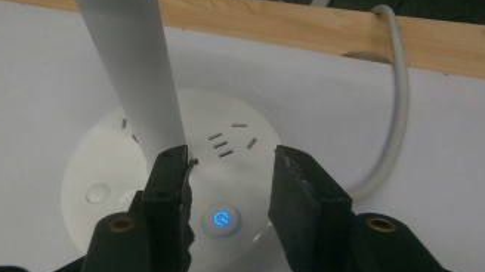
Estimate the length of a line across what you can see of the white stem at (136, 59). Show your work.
Actual size ≈ 2.2 cm
Edge pixels: (107, 72), (166, 47)
Size in pixels = √((166 - 107)² + (72 - 47)²) = 64 px
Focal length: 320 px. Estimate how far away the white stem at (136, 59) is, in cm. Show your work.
Distance from the camera = focal length × actual size / size in pixels = 320 × 2.2 / 64 = 11.0 cm
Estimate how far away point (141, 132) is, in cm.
13.2
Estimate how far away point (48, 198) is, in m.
0.20
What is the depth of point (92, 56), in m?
0.28
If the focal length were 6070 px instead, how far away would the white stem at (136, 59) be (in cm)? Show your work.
Distance from the camera = focal length × actual size / size in pixels = 6070 × 2.2 / 64 = 208.7 cm
